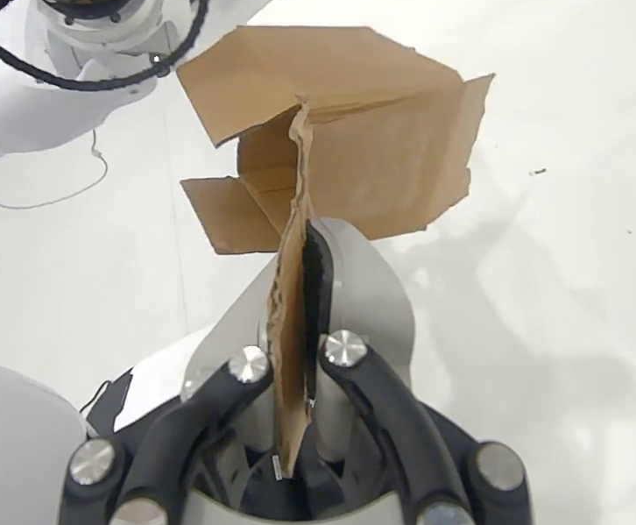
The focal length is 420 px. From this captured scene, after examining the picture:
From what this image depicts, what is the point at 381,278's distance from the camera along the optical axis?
0.10m

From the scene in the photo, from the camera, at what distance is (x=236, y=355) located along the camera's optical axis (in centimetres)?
8.7

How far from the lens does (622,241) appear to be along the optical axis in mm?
296

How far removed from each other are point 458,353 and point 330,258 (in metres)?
0.25

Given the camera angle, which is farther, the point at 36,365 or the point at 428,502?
the point at 36,365

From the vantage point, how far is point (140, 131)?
2.02 metres

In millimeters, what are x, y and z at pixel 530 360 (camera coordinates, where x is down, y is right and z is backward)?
(66, 146, -298)

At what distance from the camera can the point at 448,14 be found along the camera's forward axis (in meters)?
0.43

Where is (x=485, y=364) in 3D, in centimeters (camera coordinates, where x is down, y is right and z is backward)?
(7.2, 12.1, -31.0)

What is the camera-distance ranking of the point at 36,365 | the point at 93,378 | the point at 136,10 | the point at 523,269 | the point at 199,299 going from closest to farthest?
the point at 136,10 → the point at 523,269 → the point at 199,299 → the point at 93,378 → the point at 36,365

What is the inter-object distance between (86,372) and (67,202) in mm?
1030

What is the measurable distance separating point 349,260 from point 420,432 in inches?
1.68

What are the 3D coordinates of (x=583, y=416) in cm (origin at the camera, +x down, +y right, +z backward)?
(9.6, 16.7, -27.4)

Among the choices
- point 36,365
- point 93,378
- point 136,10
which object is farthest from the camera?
point 36,365

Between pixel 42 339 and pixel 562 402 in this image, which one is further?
pixel 42 339

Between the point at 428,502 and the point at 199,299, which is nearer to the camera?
the point at 428,502

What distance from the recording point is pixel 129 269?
167.2 cm

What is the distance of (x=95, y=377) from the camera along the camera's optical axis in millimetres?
1546

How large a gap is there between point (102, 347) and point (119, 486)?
1.73 m

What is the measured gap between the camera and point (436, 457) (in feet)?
0.23

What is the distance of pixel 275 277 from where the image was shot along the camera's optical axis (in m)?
0.10

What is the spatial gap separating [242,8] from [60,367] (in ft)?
5.82

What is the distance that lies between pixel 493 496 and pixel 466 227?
30.6 centimetres
